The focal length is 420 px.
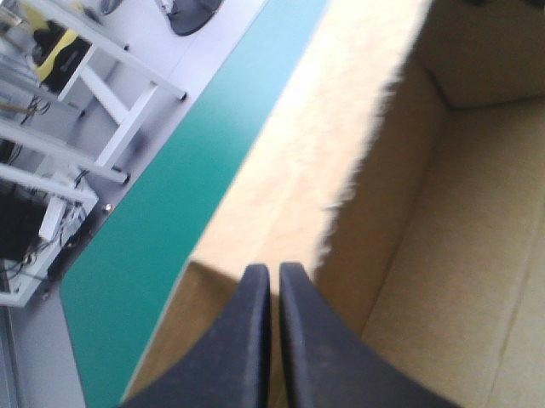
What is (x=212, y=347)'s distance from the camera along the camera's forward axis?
76mm

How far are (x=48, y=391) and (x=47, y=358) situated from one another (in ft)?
0.577

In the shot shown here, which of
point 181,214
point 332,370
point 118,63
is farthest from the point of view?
point 118,63

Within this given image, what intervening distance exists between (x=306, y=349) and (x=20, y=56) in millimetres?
3989

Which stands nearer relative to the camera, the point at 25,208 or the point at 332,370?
the point at 332,370

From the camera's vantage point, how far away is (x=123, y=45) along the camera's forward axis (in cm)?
295.1

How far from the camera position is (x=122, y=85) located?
2649mm

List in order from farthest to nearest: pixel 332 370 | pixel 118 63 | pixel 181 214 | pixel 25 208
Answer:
pixel 118 63, pixel 25 208, pixel 181 214, pixel 332 370

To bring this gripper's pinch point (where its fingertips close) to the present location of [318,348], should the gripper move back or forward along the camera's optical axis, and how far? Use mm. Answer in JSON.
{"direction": "back", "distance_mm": 45}

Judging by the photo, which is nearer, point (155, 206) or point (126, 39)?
point (155, 206)

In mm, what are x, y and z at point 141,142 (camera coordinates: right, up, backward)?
(-731, 235, -2419)

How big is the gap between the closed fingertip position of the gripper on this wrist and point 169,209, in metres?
0.559

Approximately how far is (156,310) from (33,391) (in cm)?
221.8

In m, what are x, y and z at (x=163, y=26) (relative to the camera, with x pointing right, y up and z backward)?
(-0.683, 1.009, -2.725)

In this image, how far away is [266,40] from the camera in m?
0.654

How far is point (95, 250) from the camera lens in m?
0.744

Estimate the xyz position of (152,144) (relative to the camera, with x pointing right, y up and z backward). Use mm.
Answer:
(-654, 214, -2349)

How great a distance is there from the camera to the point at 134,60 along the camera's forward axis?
6.715ft

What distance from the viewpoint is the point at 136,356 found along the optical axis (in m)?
0.582

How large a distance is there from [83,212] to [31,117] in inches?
54.10

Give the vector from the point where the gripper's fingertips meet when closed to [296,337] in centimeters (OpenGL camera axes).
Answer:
(0.4, 0.2, 4.0)

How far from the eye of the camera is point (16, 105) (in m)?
3.325

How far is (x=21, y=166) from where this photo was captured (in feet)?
9.833

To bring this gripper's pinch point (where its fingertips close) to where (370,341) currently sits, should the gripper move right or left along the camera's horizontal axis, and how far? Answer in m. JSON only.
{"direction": "right", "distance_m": 0.081}

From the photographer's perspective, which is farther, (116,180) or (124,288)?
(116,180)

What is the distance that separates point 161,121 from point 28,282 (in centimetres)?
130.5

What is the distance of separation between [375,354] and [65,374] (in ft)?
8.236
